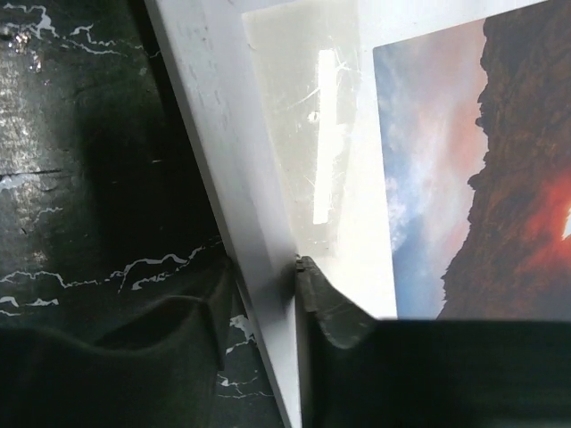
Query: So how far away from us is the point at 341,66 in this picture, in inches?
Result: 5.4
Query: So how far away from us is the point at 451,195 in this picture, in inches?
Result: 7.1
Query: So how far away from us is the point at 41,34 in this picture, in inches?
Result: 4.1
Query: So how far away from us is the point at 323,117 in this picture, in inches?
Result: 5.6
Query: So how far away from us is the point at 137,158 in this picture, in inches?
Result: 4.9
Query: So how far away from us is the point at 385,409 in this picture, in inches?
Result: 1.6
